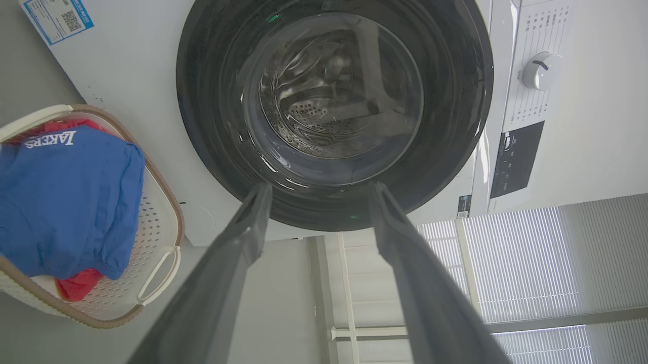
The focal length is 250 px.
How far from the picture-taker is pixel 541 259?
188.0 cm

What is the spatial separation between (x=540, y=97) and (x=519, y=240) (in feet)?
6.692

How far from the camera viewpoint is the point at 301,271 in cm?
161.4

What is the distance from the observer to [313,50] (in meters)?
0.413

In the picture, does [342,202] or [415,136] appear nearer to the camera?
[415,136]

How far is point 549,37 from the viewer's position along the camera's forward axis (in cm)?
36.3

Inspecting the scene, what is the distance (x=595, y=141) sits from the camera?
0.471 meters

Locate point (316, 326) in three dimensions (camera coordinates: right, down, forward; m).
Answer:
(-0.032, 1.058, 1.713)

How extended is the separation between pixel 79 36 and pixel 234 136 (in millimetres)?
298

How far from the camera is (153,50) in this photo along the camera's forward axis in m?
0.395

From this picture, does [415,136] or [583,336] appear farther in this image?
[583,336]

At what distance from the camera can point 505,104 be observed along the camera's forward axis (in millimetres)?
418

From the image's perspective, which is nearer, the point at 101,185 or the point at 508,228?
the point at 101,185

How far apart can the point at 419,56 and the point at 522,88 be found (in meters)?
0.195

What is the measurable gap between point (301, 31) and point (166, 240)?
1.514 feet

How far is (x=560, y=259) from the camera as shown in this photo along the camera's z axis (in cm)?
184.6

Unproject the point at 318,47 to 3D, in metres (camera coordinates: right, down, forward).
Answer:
(-0.005, -0.212, 0.409)

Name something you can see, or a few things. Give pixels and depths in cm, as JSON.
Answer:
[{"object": "door", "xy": [202, 100], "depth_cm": 40.9}]
